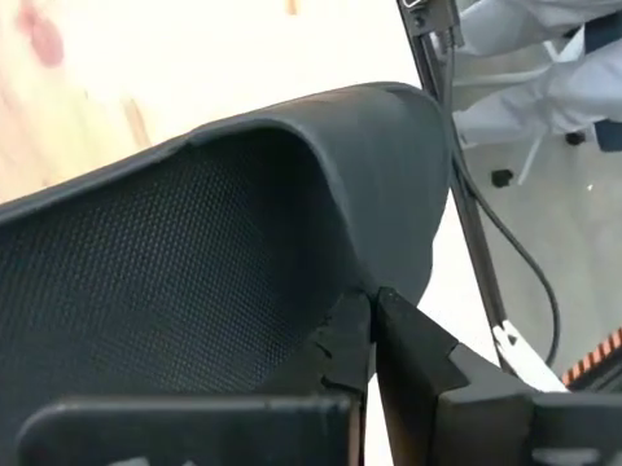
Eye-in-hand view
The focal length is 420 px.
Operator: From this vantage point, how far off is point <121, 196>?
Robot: The depth is 13cm.
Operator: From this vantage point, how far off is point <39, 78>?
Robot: The depth is 27cm.
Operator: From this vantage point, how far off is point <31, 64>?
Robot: The depth is 27cm.
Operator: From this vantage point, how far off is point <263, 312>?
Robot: The depth is 15cm.
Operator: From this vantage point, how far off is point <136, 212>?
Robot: The depth is 13cm.
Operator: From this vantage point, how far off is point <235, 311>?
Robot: The depth is 15cm.
